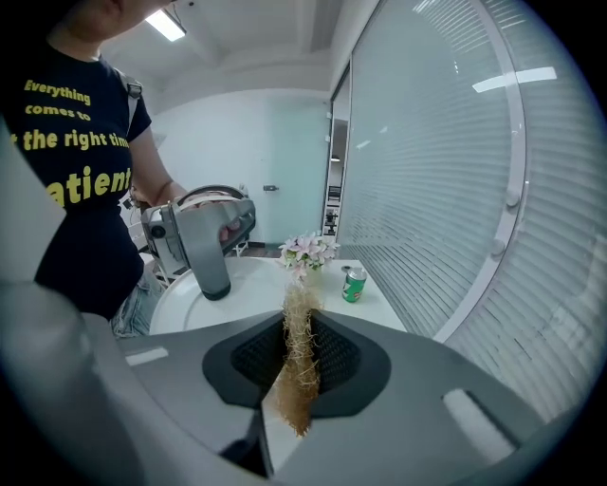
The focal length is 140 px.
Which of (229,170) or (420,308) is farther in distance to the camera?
(229,170)

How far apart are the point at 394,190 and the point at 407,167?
11.4cm

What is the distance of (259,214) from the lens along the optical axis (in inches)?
84.10

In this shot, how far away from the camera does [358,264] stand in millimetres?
711

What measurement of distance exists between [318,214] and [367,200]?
1450mm

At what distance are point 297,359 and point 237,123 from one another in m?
2.478

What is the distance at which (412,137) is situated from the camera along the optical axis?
38.1cm

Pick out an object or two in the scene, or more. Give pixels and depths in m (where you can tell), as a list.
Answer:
- plate [251, 286]
- scrubber [299, 351]: 0.086 m

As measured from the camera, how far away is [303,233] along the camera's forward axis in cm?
228.9

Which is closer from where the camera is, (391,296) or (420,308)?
(420,308)

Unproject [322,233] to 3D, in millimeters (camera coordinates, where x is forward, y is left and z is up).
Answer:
(2315, -349, 99)

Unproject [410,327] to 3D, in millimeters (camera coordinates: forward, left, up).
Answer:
(376, -376, -308)

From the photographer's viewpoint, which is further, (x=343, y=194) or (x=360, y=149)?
(x=343, y=194)

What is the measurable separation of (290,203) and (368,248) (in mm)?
1582

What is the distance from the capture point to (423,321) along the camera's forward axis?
330 millimetres

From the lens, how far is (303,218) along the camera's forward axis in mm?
2209

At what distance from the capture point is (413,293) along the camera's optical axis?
15.56 inches

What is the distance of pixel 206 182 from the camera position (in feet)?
6.181
